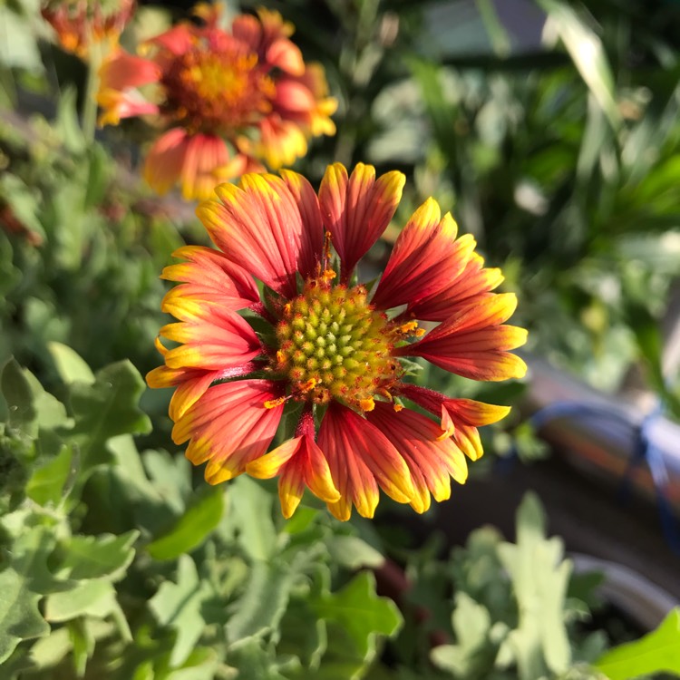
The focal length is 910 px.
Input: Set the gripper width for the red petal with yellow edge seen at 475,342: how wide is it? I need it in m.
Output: 0.013 m
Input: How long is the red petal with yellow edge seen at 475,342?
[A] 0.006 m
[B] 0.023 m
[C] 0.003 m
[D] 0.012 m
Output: B
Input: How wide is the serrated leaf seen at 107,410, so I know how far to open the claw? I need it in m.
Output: 0.023 m
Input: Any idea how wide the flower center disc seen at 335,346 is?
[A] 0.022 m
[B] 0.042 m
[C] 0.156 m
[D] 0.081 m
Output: A
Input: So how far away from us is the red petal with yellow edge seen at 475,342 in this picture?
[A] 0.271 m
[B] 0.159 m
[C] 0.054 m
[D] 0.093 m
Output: B
